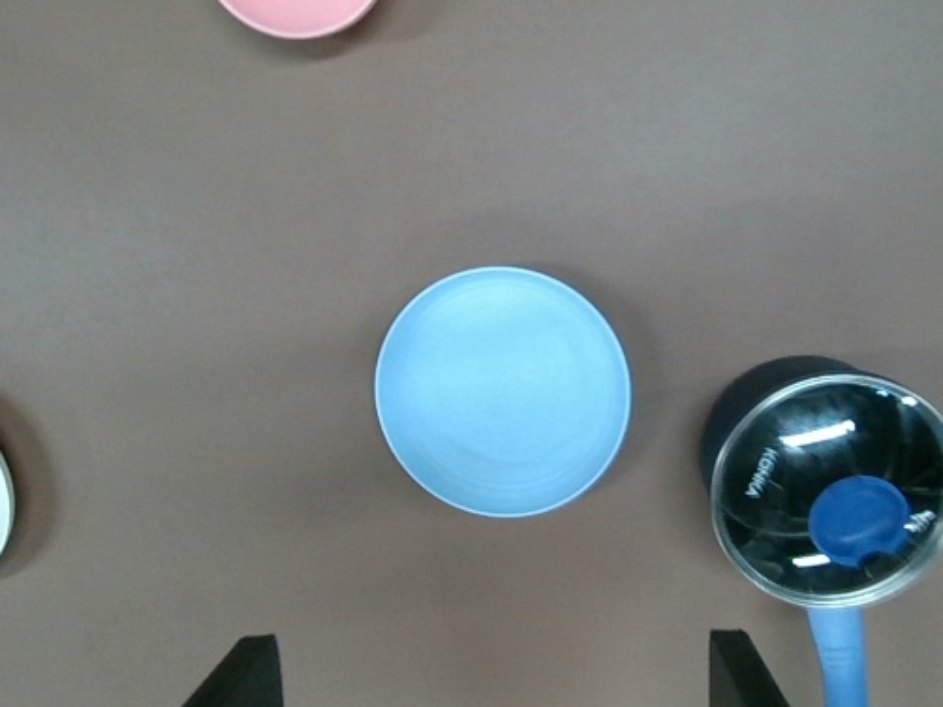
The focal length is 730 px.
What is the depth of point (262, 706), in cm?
13.9
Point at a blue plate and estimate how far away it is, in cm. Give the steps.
Location: (504, 382)
Opposite edges: (376, 392), (630, 392)
Size in pixels = 630 - 376 = 254 px
Actual size ≈ 19.8 cm
Depth = focal length * actual size / size in pixels = 730 * 19.8 / 254 = 56.9 cm
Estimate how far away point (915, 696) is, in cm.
62.3
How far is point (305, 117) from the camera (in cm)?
54.9
